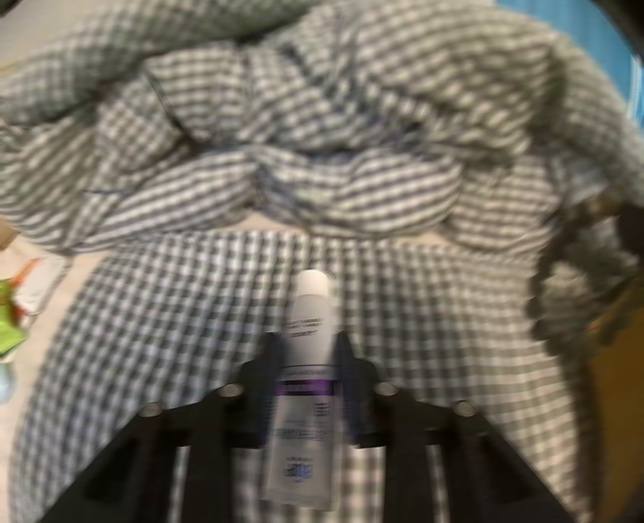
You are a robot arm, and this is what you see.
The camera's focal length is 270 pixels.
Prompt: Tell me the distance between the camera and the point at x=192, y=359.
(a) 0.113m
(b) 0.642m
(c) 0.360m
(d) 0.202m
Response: (d)

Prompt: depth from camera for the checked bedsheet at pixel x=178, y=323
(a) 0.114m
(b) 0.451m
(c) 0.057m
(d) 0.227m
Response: (d)

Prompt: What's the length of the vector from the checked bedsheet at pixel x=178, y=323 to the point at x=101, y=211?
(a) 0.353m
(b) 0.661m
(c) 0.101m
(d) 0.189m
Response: (d)

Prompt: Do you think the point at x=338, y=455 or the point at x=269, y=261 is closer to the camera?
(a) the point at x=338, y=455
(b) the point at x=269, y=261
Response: (a)

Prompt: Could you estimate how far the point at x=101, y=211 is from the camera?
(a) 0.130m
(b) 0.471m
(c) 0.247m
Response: (c)

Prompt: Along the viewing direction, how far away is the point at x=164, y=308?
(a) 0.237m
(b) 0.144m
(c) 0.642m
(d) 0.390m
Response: (a)

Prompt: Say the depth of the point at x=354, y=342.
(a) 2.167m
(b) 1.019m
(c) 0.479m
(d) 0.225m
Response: (d)

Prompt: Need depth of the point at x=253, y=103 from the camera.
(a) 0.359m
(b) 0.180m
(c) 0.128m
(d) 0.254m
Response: (d)

